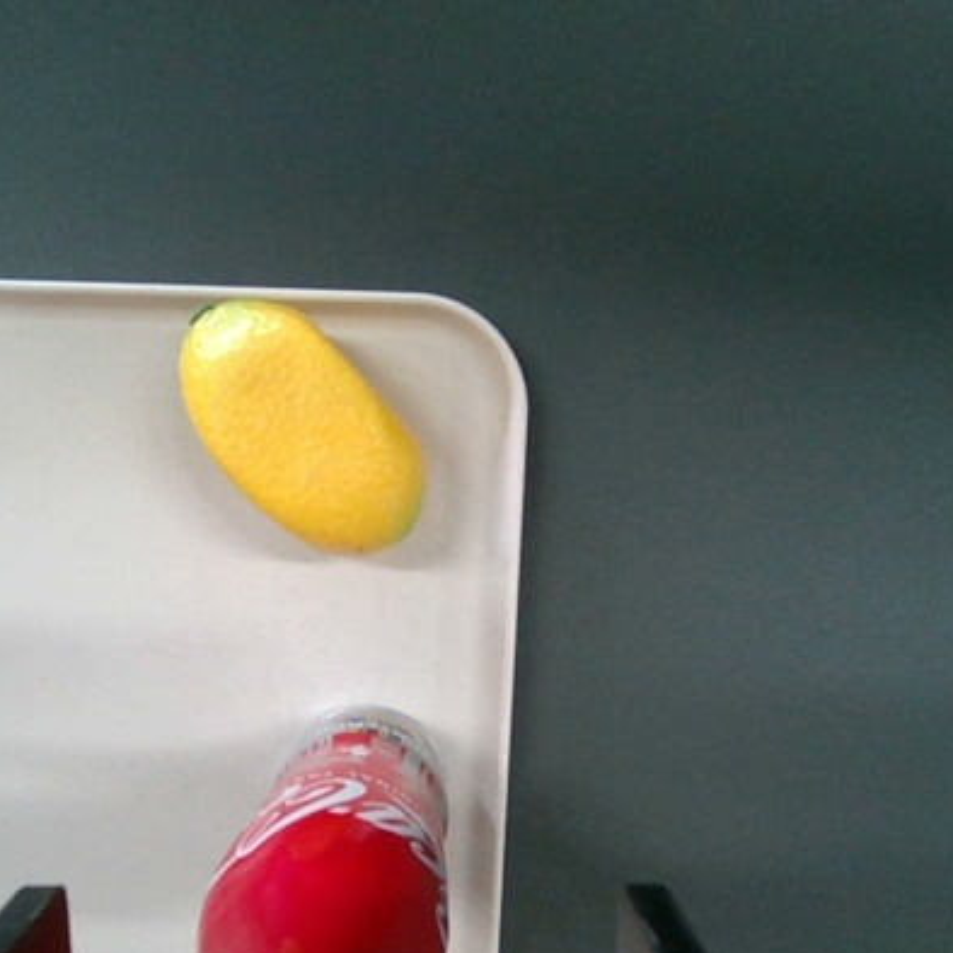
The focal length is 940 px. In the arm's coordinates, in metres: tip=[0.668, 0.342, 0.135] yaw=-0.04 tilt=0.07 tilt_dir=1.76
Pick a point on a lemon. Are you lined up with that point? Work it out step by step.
Lemon: at (303, 455)
Going straight down, the gripper lands at: (347, 844)
Offset right in the image ≈ -0.015 m
Offset up in the image ≈ 0.081 m
Image right, in the arm's axes = (cos(yaw), sin(yaw)) = (cos(-0.04), sin(-0.04)) = (0.999, -0.040)
Image up, in the arm's axes = (-sin(yaw), cos(yaw)) = (0.040, 0.999)
Move = offset right * image right + offset up * image up = -0.015 * (0.999, -0.040) + 0.081 * (0.040, 0.999) = (-0.012, 0.082) m
New position = tip + move = (0.668, 0.342) + (-0.012, 0.082) = (0.656, 0.424) m
Length of the move = sqrt((-0.012)^2 + 0.082^2) = 0.083 m
Lined up (within 0.02 m)? 0.083 >= 0.02, so no
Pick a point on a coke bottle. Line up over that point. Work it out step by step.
Coke bottle: at (327, 934)
Going straight down, the gripper lands at: (347, 844)
Offset right in the image ≈ -0.003 m
Offset up in the image ≈ -0.009 m
Image right, in the arm's axes = (cos(yaw), sin(yaw)) = (cos(-0.04), sin(-0.04)) = (0.999, -0.040)
Image up, in the arm's axes = (-sin(yaw), cos(yaw)) = (0.040, 0.999)
Move = offset right * image right + offset up * image up = -0.003 * (0.999, -0.040) + (-0.009) * (0.040, 0.999) = (-0.003, -0.009) m
New position = tip + move = (0.668, 0.342) + (-0.003, -0.009) = (0.665, 0.333) m
Length of the move = sqrt((-0.003)^2 + (-0.009)^2) = 0.009 m
Lined up to begin with (within 0.02 m)? 0.009 < 0.02, so yes
